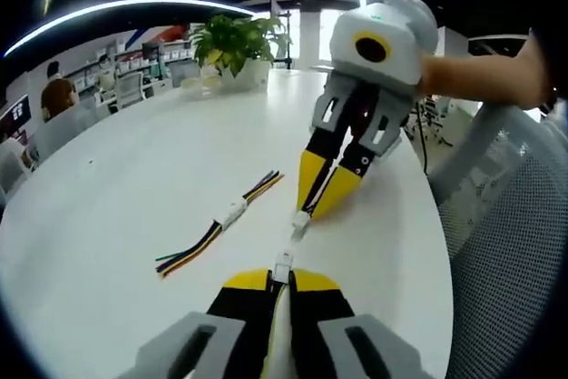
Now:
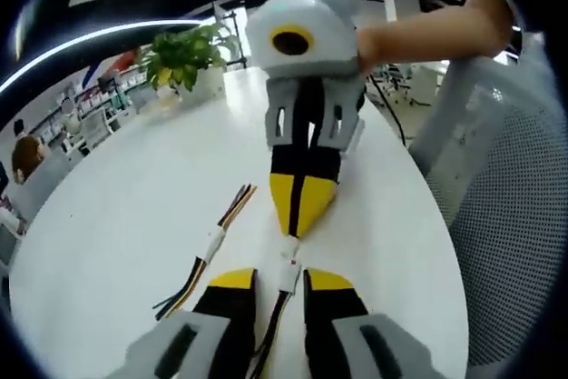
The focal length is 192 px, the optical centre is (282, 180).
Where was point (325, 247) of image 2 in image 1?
[336, 241]
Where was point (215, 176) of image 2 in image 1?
[246, 158]
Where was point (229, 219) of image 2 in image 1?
[253, 195]
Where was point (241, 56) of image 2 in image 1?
[287, 57]
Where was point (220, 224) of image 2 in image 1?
[244, 197]
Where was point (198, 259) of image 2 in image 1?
[215, 223]
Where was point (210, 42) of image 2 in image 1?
[264, 35]
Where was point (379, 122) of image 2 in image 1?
[408, 147]
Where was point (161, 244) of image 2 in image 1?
[180, 204]
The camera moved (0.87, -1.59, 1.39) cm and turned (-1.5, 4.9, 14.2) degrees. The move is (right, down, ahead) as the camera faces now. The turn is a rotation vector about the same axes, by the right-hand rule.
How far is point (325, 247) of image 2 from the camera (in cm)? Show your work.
Same point in image 1: (336, 241)
Lens distortion: small
Corrected for the turn = (336, 241) rotated by (1.5, -4.9, -14.2) degrees = (331, 222)
Shift in y = 222 − 247 = -25 px
Pixels from centre = 222 − 180 = 42 px
Depth = (focal length × move down − pixels from centre × move ahead) / shift = (192 × (-1.59) − 42 × 1.39) / (-25) = (-305.28 − 58.38) / (-25) = -363.66 / (-25) = 14.5 cm
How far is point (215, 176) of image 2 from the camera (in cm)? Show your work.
Same point in image 1: (246, 158)
Lens distortion: small
Corrected for the turn = (246, 158) rotated by (1.5, -4.9, -14.2) degrees = (224, 164)
Shift in y = 164 − 176 = -12 px
Pixels from centre = 164 − 180 = -16 px
Depth = (focal length × move down − pixels from centre × move ahead) / shift = (192 × (-1.59) − (-16) × 1.39) / (-12) = (-305.28 − (-22.24)) / (-12) = -283.04 / (-12) = 23.6 cm
